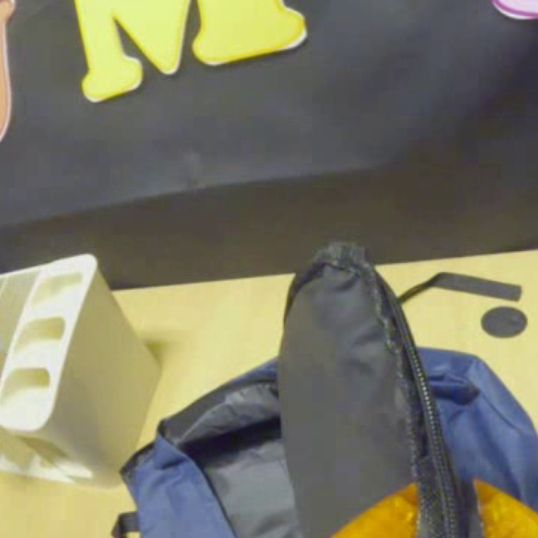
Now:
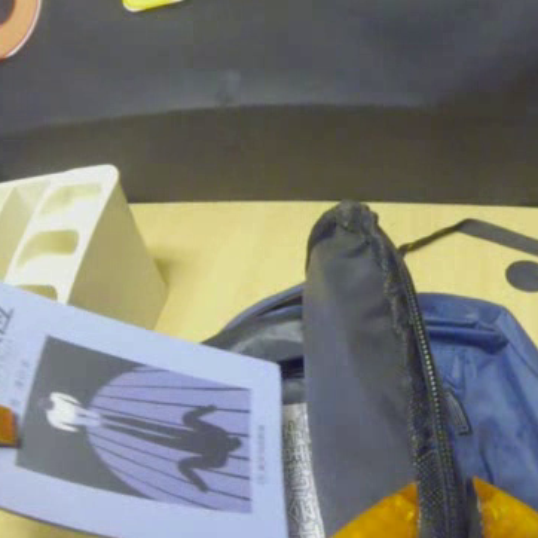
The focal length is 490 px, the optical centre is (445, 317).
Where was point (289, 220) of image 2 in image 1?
[268, 294]
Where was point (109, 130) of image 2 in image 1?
[91, 221]
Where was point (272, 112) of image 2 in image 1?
[236, 188]
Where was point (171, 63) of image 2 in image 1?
[136, 149]
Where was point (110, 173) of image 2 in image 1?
[89, 261]
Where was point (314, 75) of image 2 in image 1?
[267, 148]
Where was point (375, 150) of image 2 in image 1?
[339, 216]
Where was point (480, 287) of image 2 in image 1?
[455, 339]
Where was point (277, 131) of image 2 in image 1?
[244, 206]
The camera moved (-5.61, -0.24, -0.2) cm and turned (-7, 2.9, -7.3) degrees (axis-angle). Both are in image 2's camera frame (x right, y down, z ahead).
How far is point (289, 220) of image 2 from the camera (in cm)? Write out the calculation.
In image 1: (268, 294)
Lens distortion: too large to triangulate
Estimated depth ≈ 68.6 cm
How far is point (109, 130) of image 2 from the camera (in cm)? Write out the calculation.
In image 1: (91, 221)
Lens distortion: too large to triangulate
Estimated depth ≈ 57.5 cm
